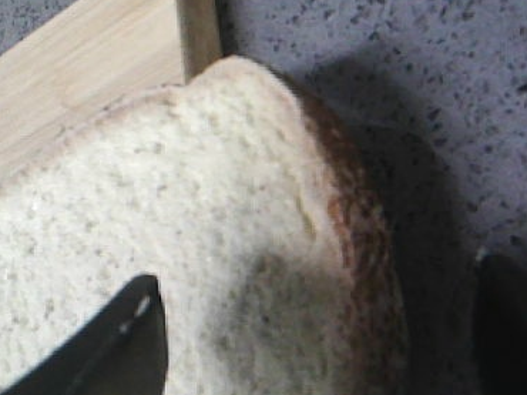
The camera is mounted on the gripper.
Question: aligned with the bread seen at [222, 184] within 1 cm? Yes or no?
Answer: no

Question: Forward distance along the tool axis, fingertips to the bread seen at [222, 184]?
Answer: About 3.3 cm, forward only.

